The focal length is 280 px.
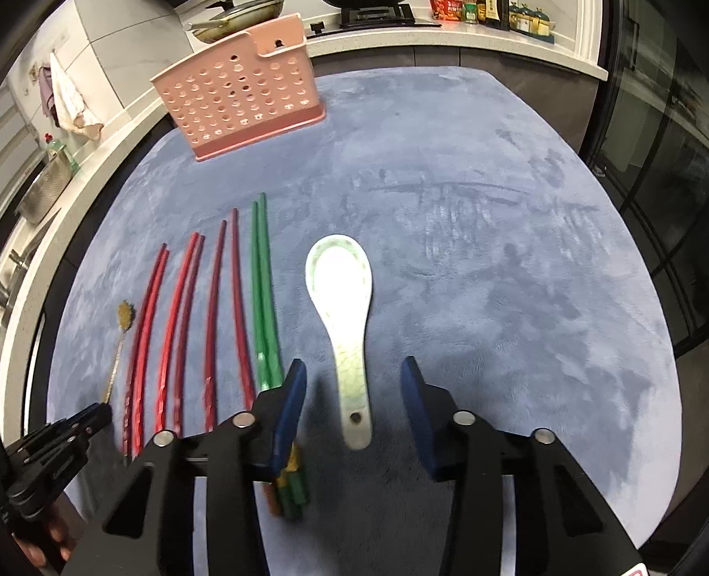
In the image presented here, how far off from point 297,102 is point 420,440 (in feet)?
1.120

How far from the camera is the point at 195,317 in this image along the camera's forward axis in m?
0.184

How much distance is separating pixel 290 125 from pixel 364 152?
0.123 metres

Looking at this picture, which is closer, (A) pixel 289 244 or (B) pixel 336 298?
(B) pixel 336 298

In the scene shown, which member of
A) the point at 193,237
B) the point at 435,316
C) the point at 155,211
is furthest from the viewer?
the point at 155,211

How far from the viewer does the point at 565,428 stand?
107 mm

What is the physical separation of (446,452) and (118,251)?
1.275 feet

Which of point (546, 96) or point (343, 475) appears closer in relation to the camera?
point (343, 475)

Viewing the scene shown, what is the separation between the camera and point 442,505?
103 mm

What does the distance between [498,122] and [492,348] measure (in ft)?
0.885

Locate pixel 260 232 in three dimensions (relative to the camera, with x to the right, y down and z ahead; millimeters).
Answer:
(-75, -45, 211)

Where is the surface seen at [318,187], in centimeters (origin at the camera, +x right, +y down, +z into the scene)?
(-3.0, -8.7, 22.9)

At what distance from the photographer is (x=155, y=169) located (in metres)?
0.347

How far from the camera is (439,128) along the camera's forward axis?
254 millimetres

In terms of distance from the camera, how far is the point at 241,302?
0.594 feet

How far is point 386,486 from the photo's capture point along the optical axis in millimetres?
114

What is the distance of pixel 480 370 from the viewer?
0.444ft
